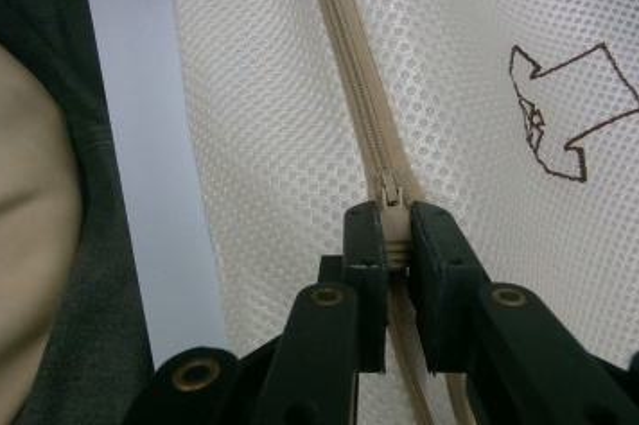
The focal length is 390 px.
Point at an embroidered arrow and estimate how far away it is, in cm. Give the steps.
Position in the image: (575, 97)
Endpoints: (524, 121), (633, 93)
Size in the image = √((633 − 524)² + (121 − 93)²) = 113 px
Physical size ≈ 4.8 cm
Depth = focal length × physical size / size in the image = 390 × 4.8 / 113 = 16.6 cm
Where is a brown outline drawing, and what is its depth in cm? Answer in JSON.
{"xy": [539, 72], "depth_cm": 17.0}
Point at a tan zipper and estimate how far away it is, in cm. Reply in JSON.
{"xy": [393, 187], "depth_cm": 9.7}
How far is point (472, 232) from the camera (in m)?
0.115
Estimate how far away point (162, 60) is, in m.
0.167
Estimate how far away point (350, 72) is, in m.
0.109
